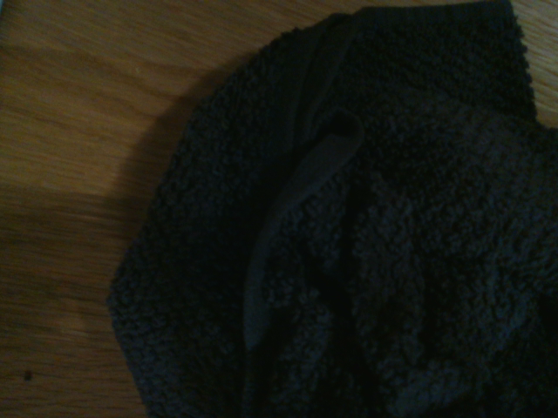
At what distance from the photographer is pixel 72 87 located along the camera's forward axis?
181mm

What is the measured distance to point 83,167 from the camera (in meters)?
0.18

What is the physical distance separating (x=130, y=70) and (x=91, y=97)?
0.02 meters

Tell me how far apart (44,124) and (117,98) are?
2.5 centimetres

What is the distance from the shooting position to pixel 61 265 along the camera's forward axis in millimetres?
178

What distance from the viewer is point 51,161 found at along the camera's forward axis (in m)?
0.18

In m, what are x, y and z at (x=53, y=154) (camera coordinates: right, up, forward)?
(-0.076, 0.017, 0.180)

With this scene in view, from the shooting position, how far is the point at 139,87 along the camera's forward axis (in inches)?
7.24

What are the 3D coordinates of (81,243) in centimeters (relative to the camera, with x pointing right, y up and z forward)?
(-6.7, -1.3, 18.0)

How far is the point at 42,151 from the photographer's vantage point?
179 millimetres

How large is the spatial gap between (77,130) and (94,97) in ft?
0.04

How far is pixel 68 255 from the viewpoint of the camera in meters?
0.18

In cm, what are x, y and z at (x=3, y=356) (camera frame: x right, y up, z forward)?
(-9.0, -5.0, 17.4)

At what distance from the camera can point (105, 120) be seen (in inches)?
7.17

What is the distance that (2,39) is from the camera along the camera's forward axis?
0.18 m
